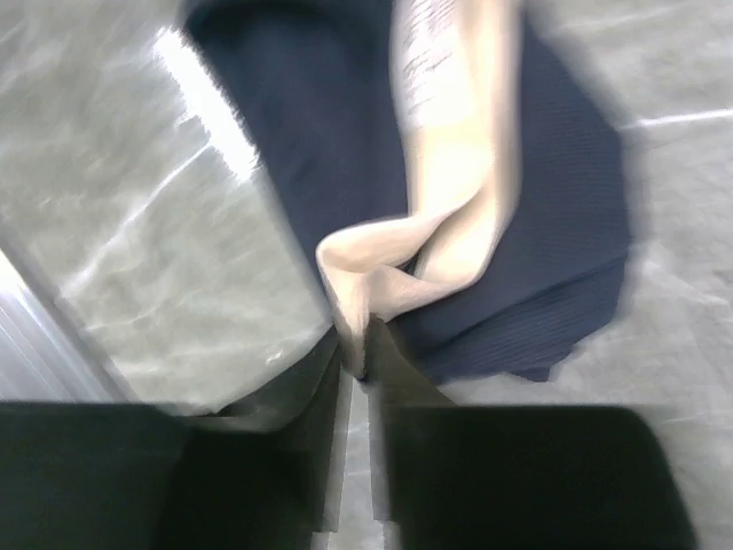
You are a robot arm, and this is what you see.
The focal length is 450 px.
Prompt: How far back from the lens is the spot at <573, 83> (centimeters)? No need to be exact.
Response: 18 centimeters

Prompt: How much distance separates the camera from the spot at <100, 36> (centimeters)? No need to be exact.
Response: 18 centimeters

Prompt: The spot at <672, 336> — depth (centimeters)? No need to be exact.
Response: 21 centimeters

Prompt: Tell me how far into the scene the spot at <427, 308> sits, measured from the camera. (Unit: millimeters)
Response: 174 millimeters

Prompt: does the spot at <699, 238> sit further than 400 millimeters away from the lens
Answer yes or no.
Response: no

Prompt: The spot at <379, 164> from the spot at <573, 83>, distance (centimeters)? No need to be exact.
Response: 8 centimeters

